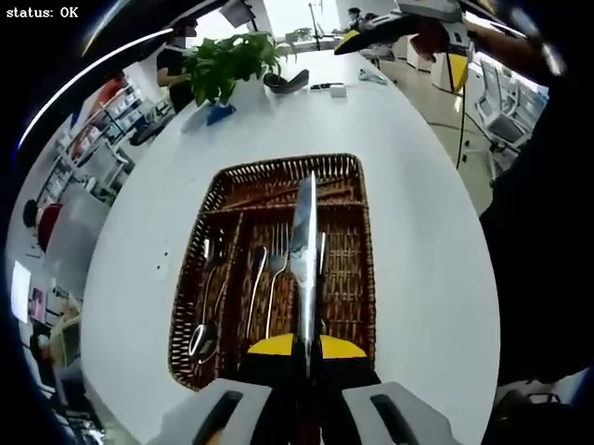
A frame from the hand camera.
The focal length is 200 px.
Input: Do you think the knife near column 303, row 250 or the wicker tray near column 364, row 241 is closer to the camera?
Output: the knife
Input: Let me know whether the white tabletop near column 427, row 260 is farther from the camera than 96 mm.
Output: yes
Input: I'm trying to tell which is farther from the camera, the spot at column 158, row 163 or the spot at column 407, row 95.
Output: the spot at column 407, row 95
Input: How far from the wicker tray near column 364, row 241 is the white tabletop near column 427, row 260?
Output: around 104 mm
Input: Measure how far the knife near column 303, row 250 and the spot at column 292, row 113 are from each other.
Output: around 501 mm
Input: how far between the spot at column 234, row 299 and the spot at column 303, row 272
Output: around 160 mm
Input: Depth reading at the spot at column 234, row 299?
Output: around 237 mm
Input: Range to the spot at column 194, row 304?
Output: around 250 mm
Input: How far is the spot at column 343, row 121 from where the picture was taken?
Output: around 407 mm
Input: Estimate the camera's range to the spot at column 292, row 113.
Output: around 468 mm
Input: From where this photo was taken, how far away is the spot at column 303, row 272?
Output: around 122 mm
